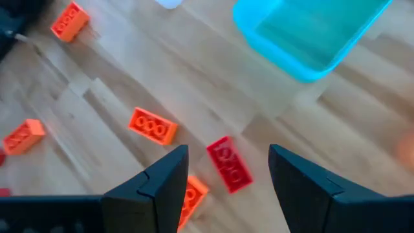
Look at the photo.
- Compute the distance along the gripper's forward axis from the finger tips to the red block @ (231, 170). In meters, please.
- 0.123 m
